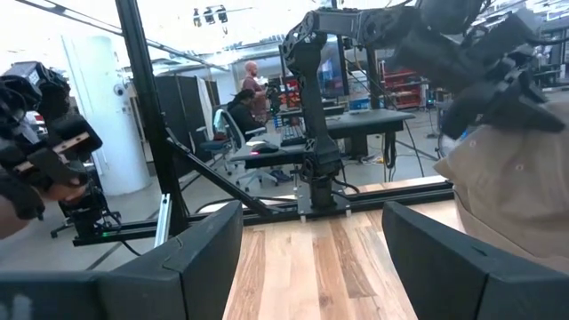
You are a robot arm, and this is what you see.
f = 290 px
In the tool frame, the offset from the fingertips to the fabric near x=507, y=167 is 27.0 cm to the right, 7.8 cm down and 24.2 cm forward.
